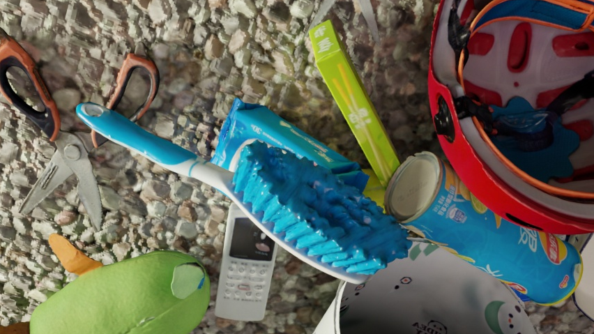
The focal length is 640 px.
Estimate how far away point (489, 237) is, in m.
0.572
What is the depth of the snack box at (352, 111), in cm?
59.4
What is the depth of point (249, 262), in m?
0.696
